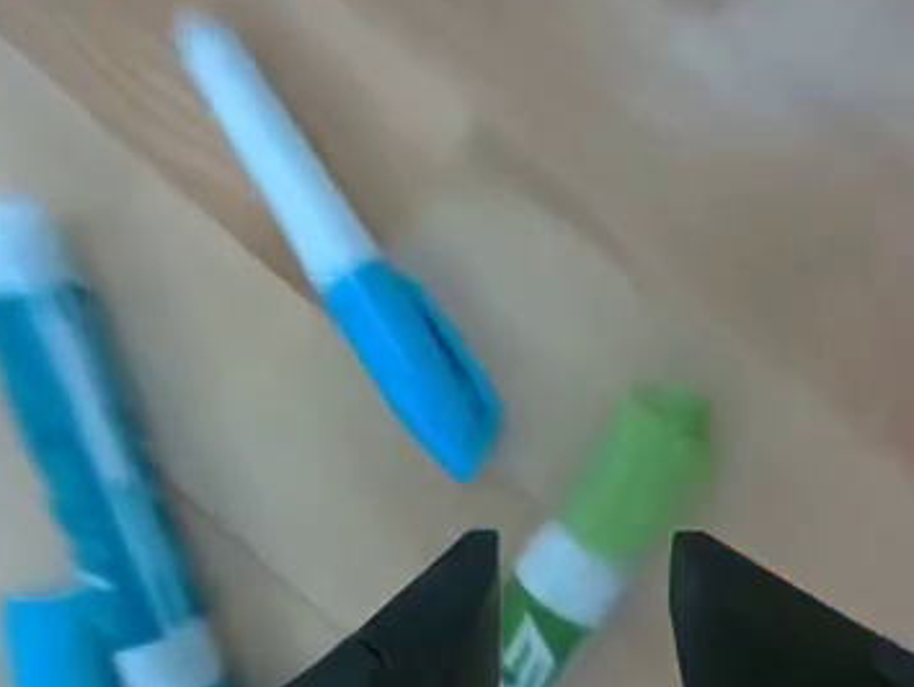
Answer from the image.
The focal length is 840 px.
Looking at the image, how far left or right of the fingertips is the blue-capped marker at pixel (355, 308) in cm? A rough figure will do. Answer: left: 3 cm
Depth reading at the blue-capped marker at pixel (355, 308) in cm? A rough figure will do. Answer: 13 cm
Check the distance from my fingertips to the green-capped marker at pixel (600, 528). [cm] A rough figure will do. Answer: 2 cm
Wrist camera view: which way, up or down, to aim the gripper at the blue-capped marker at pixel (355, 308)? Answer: up
